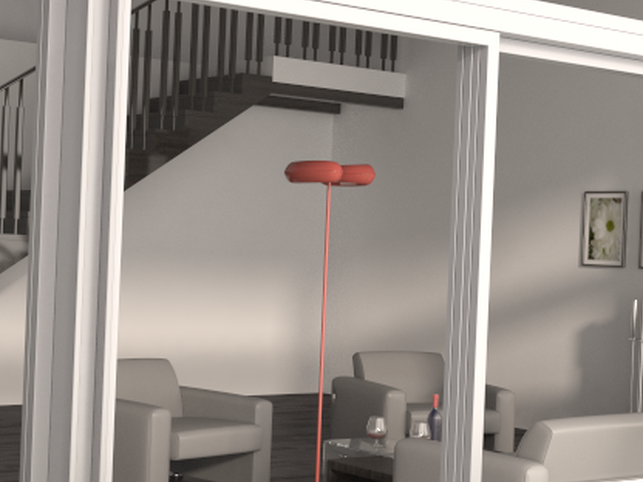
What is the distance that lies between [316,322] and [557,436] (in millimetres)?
7305

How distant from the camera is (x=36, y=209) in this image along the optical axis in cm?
395

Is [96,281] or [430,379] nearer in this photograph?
[96,281]

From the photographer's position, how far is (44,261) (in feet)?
12.9

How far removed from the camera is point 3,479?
25.5ft

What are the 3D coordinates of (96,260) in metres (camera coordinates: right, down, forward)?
(-0.65, 0.06, 3.95)

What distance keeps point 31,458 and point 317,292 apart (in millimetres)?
9300

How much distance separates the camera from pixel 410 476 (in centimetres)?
636

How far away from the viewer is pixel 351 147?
1303 cm

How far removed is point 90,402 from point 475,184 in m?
1.74

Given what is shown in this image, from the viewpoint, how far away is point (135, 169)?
1071 centimetres

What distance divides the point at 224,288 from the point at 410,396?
3.53m

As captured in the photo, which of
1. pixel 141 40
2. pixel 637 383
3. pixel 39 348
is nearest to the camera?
pixel 39 348

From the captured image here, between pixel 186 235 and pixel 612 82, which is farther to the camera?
pixel 186 235

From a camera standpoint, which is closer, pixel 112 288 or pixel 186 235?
pixel 112 288

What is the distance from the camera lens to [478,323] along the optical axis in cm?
496

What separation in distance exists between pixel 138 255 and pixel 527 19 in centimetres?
729

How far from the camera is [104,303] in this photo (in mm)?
3928

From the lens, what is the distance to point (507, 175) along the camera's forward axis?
1149 cm

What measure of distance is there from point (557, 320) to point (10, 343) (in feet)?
14.5

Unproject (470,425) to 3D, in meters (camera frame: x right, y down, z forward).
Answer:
(0.53, 0.66, 4.96)

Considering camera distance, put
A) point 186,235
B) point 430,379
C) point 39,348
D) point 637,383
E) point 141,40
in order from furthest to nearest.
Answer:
1. point 141,40
2. point 186,235
3. point 637,383
4. point 430,379
5. point 39,348

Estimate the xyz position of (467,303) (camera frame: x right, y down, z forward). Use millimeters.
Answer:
(522, 226, 4991)
